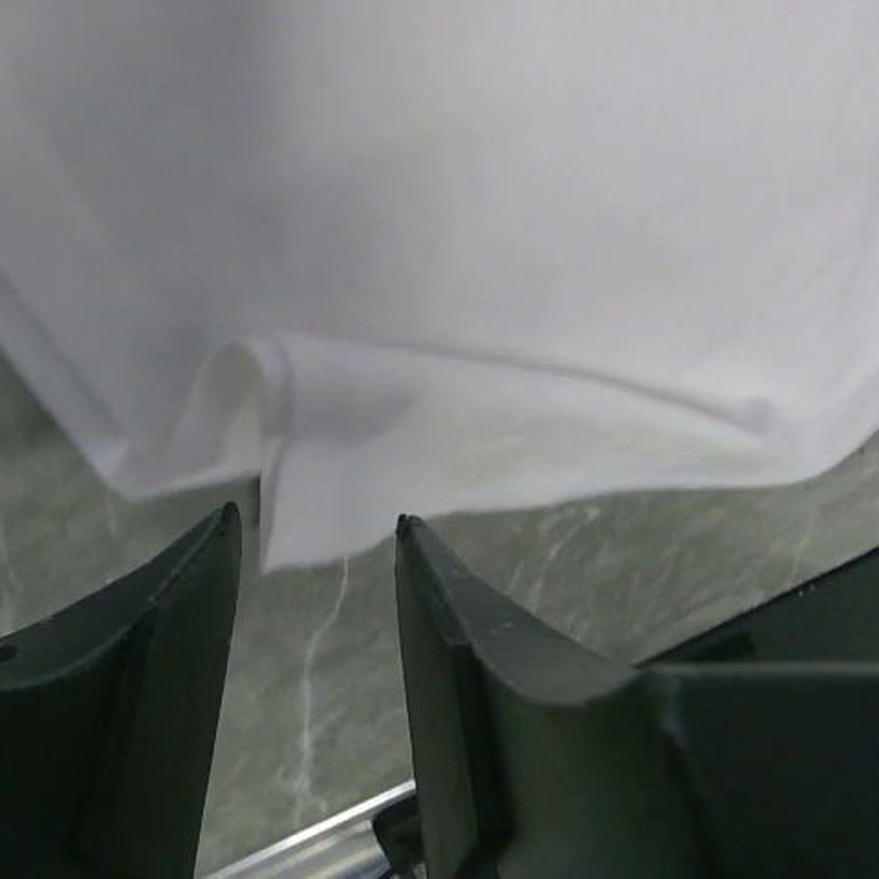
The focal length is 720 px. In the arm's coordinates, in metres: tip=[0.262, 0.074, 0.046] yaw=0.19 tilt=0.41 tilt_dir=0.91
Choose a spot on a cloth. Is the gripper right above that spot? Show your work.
Cloth: at (427, 257)
Going straight down, the gripper lands at: (278, 437)
Offset right in the image ≈ 0.039 m
Offset up in the image ≈ 0.040 m
Image right, in the arm's axes = (cos(yaw), sin(yaw)) = (cos(0.19), sin(0.19)) = (0.982, 0.189)
Image up, in the arm's axes = (-sin(yaw), cos(yaw)) = (-0.189, 0.982)
Move = offset right × image right + offset up × image up = 0.039 × (0.982, 0.189) + 0.040 × (-0.189, 0.982) = (0.031, 0.047) m
Target = tip + move = (0.262, 0.074) + (0.031, 0.047) = (0.293, 0.121) m
Distance to move = √(0.031² + 0.047²) = 0.056 m
Lined up (within 0.02 m)? 0.056 ≥ 0.02, so no
